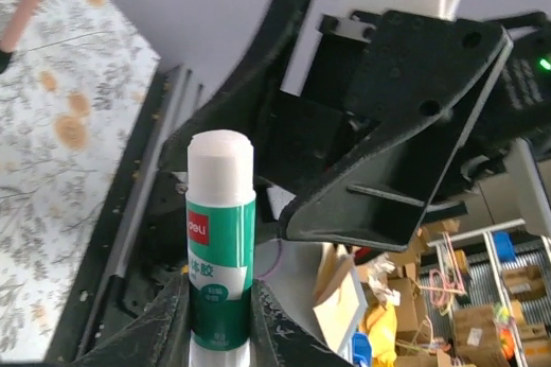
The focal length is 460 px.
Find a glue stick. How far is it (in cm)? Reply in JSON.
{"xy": [220, 259], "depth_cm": 12.5}
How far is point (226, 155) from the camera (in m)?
0.114
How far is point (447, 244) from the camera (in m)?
4.028
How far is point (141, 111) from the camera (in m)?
0.591
